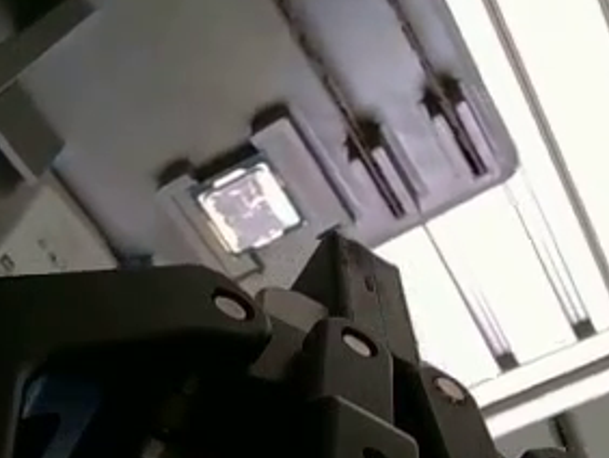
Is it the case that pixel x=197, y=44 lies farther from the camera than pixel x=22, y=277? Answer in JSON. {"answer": true}
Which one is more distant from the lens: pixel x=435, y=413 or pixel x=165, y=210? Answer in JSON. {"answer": "pixel x=165, y=210"}
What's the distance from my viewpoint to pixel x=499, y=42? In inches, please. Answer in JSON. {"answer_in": 13.5}
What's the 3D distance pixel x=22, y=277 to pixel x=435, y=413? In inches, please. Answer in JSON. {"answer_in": 2.2}
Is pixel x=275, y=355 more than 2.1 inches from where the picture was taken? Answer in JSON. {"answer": true}
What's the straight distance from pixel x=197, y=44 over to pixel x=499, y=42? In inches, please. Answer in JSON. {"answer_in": 4.7}
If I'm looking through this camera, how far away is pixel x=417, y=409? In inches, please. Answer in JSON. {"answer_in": 4.6}
